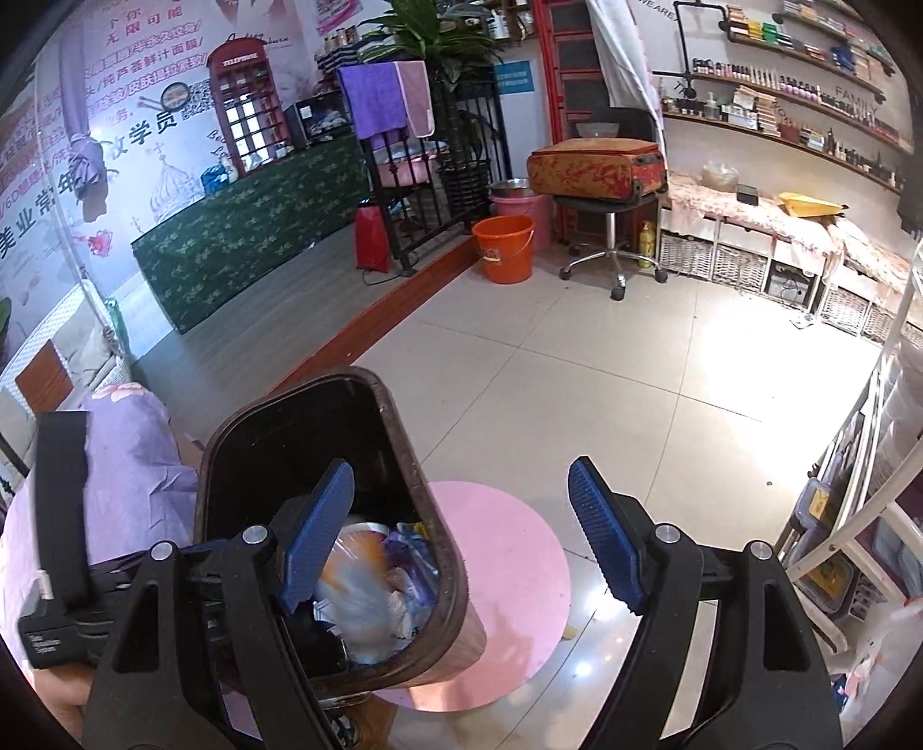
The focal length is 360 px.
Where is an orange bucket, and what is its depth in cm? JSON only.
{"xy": [505, 248], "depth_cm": 149.0}
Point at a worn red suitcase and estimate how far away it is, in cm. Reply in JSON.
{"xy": [597, 168], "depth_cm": 106.7}
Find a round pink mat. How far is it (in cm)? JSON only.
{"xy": [507, 577], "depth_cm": 41.1}
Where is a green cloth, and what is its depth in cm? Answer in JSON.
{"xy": [248, 231], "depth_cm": 196.5}
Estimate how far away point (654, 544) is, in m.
0.068
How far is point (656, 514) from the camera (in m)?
0.714
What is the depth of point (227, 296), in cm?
198.7
